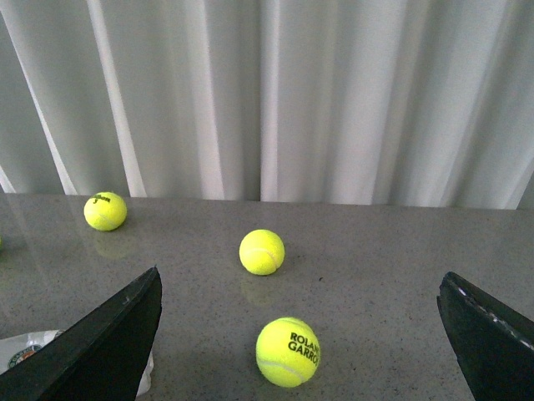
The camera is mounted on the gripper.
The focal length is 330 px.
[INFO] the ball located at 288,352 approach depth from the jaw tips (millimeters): 136
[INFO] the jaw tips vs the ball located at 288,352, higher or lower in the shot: higher
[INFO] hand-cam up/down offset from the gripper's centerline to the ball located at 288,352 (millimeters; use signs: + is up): -223
